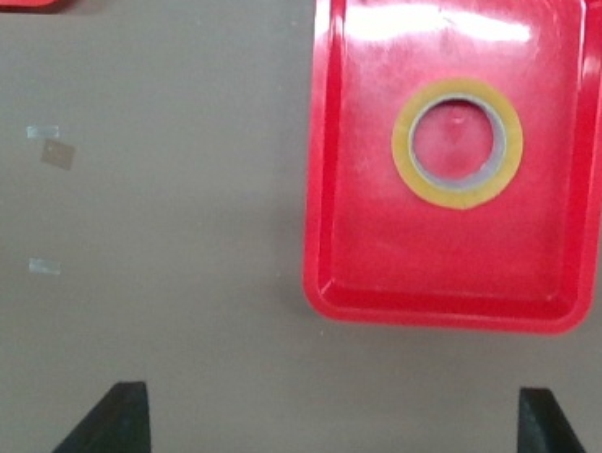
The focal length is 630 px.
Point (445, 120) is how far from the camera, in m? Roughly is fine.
0.56
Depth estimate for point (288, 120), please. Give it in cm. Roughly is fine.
58
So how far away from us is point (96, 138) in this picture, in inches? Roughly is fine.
24
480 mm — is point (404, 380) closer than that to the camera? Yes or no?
No.
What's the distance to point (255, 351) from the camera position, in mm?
636
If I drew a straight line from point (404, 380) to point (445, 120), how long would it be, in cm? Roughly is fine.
26
